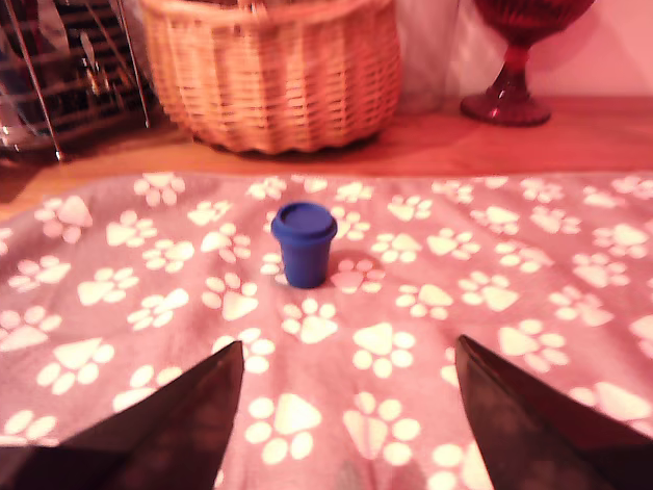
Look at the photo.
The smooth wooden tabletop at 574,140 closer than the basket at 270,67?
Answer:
no
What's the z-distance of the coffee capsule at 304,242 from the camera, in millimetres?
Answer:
244 mm
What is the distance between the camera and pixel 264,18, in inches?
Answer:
13.0 in
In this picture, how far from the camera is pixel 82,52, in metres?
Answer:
0.411 m
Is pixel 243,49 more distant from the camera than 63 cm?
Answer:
no
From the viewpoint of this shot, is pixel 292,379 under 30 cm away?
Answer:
yes
